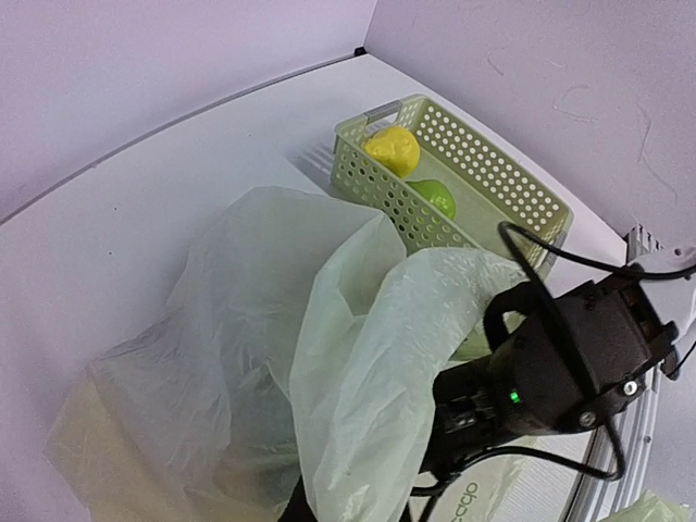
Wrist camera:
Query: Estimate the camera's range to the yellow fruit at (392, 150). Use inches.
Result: 17.7 in
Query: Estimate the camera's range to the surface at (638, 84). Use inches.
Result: 18.4 in
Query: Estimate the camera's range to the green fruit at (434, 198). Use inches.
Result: 15.7 in
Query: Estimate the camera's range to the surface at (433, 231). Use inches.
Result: 15.5 in
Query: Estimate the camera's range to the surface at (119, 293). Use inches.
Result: 13.0 in
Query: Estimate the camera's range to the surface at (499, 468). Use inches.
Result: 12.0 in
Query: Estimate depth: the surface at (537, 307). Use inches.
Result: 5.4 in
